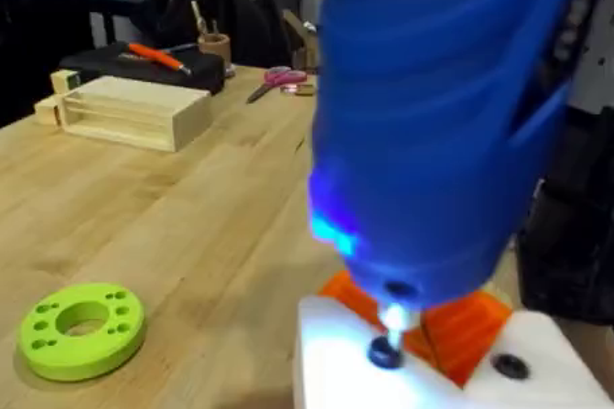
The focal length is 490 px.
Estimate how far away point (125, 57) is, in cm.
82.4
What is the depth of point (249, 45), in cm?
146.2
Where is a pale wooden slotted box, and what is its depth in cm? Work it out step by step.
Pixel: (147, 115)
Edges: (58, 102), (208, 124)
Span in the image = sqrt((208 - 58)^2 + (124 - 102)^2) = 152 px
True span: about 21.4 cm
Depth = focal length * true span / span in the image = 490 * 21.4 / 152 = 69.0 cm
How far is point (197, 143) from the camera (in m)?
0.689
